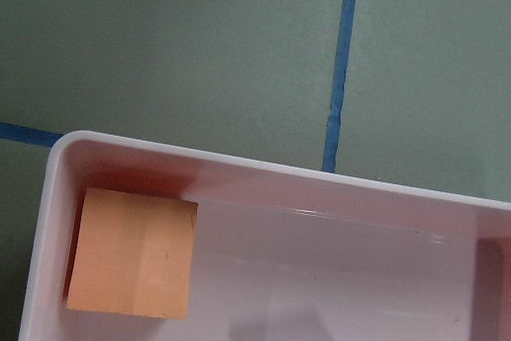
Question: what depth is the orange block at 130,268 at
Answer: 24.2 cm

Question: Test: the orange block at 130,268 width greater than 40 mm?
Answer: yes

